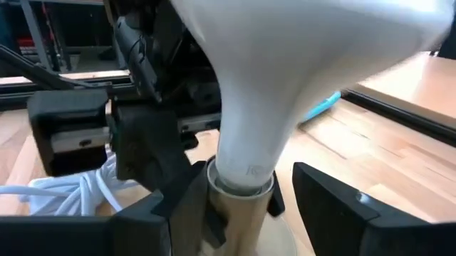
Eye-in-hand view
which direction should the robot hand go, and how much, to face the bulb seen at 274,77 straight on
Relative to where the gripper currently aims, the bulb seen at 274,77 lies 2 millimeters to the right and 46 millimeters up.
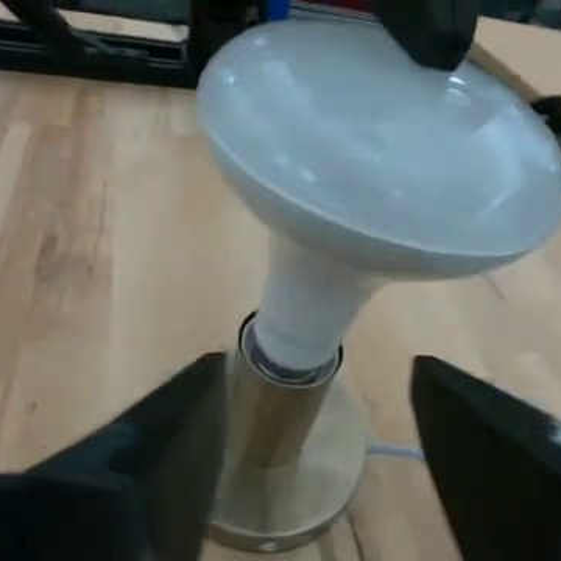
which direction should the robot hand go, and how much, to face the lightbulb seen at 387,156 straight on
Relative to where the gripper currently aims, the lightbulb seen at 387,156 lies 12 millimeters to the right and 43 millimeters up.
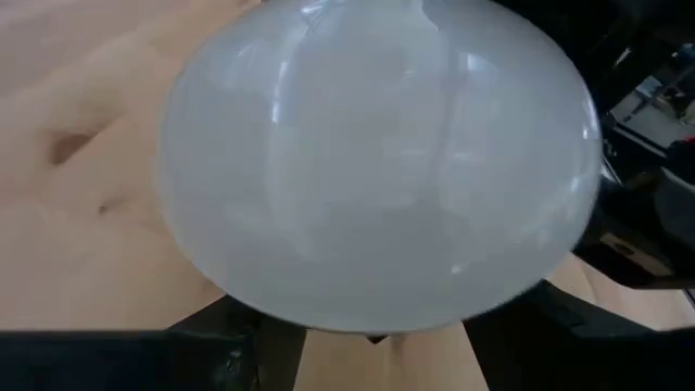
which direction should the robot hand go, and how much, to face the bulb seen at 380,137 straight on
Relative to where the gripper currently aims, the bulb seen at 380,137 lies 5 millimeters to the left and 44 millimeters up.
